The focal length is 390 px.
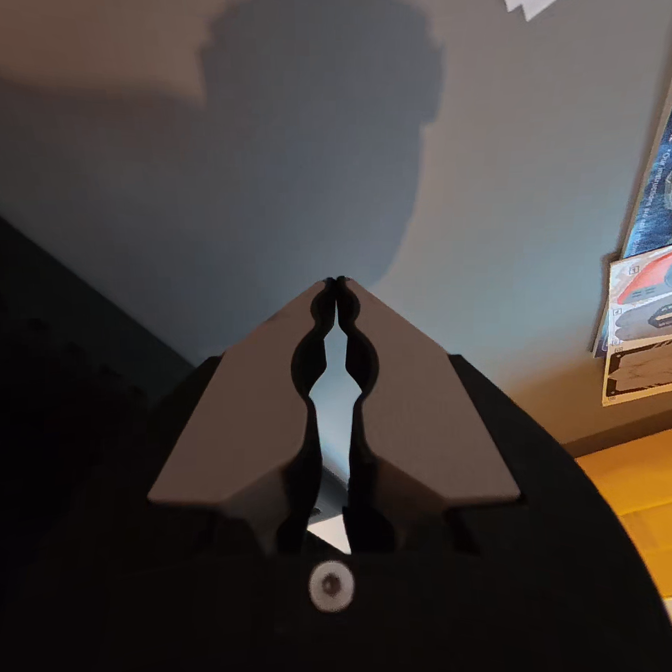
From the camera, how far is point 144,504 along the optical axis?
0.065 metres

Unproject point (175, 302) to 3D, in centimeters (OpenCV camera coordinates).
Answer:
(-9.2, -1.9, 22.2)

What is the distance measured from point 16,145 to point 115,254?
59 millimetres

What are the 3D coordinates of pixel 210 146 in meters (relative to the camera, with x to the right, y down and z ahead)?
(-0.055, -0.083, 0.166)

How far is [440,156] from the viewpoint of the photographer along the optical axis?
0.169 m

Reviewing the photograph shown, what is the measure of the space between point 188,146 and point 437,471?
16.5 centimetres

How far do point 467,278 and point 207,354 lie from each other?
16.4cm

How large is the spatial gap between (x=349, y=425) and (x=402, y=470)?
242mm

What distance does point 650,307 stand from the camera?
0.223 m

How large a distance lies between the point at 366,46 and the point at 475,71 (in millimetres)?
44

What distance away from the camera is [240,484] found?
0.224 feet

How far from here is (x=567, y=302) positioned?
0.223 m

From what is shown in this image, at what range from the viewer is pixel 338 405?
284 mm

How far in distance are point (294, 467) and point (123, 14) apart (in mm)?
169

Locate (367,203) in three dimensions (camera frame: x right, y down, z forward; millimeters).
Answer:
(15, -64, 184)

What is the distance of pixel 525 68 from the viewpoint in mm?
148

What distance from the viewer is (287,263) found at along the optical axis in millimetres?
206

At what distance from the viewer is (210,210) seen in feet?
0.609
